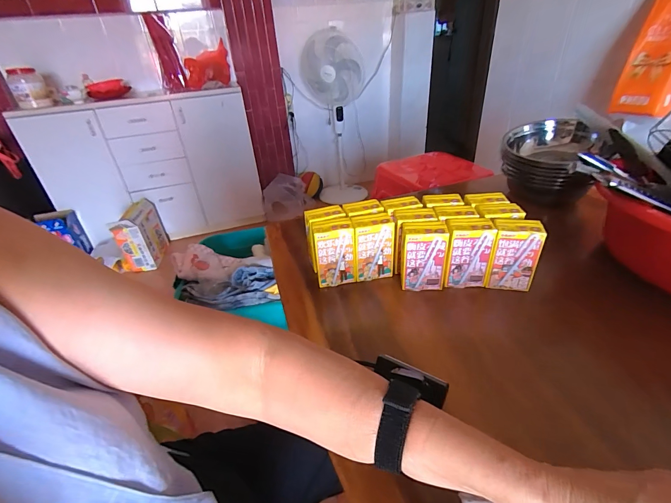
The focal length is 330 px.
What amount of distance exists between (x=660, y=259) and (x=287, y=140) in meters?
2.41

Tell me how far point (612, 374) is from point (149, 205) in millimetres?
2413

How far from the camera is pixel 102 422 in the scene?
0.22 meters

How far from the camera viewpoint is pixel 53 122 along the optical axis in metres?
1.89

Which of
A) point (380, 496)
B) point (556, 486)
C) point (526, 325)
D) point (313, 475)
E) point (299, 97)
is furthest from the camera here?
point (299, 97)

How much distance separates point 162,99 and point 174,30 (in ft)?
2.20

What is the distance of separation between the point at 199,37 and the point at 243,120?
0.75 meters

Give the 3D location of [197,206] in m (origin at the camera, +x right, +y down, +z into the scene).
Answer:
(-0.947, -0.313, 2.277)

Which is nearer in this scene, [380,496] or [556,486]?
[556,486]

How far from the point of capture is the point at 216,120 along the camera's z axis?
2011 millimetres

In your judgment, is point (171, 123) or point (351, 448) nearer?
point (351, 448)

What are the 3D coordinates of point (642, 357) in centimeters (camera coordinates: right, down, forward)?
(38.0, 13.1, 41.0)

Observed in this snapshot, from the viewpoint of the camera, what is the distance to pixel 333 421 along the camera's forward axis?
26.0cm

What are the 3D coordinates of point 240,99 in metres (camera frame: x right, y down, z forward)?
(-0.567, -0.909, 1.972)

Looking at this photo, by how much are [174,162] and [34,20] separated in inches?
44.05

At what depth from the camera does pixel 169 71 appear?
2.19 metres

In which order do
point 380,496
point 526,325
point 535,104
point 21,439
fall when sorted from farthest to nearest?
1. point 535,104
2. point 526,325
3. point 380,496
4. point 21,439

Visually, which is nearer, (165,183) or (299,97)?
(165,183)

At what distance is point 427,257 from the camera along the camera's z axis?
0.51 metres

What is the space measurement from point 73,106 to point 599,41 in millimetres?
2614

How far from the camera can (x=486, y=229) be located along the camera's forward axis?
0.48 metres

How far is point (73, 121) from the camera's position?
75.07 inches

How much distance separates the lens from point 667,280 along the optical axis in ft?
1.57
